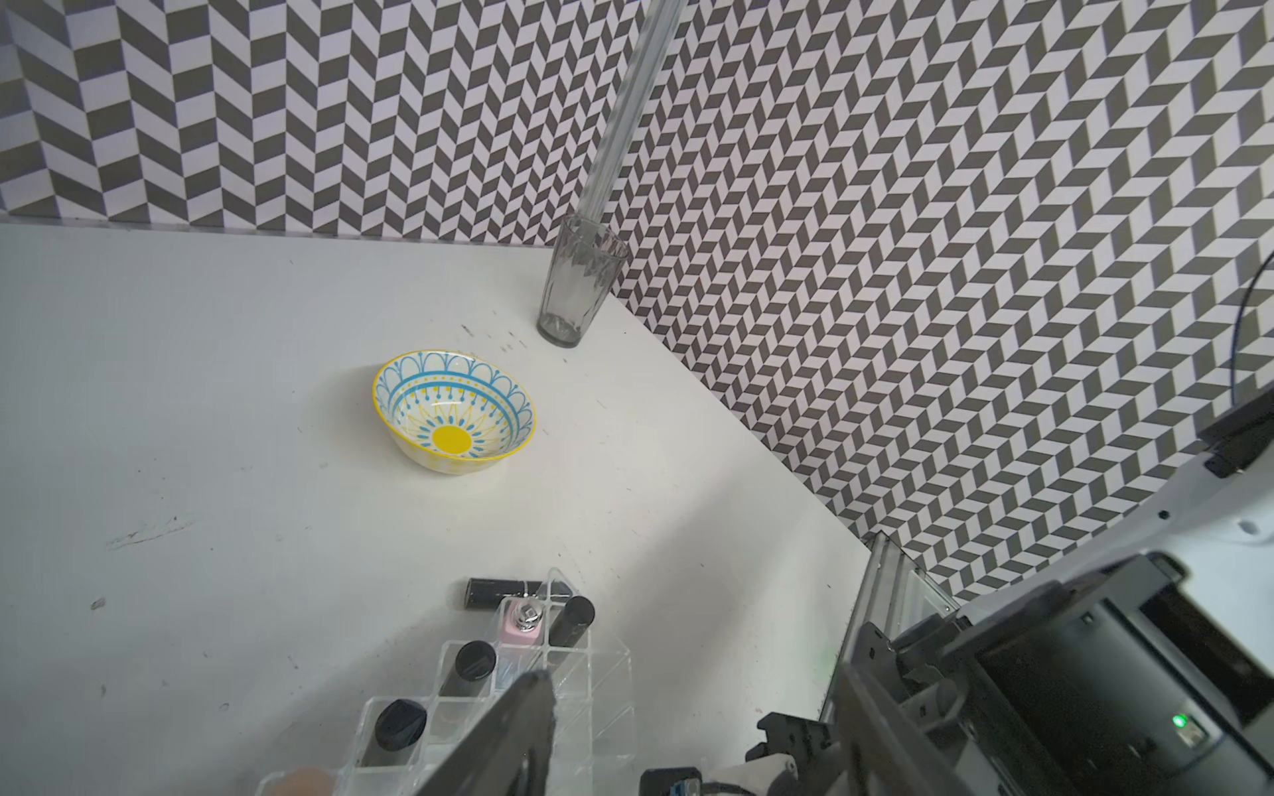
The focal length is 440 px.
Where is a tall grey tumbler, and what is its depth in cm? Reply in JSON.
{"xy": [590, 255], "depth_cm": 52.2}
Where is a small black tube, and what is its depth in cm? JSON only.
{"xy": [475, 659], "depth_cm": 23.2}
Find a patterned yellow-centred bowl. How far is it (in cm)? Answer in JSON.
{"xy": [458, 412], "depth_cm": 41.4}
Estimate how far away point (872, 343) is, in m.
0.64
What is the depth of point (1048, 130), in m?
0.49
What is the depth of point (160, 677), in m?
0.23
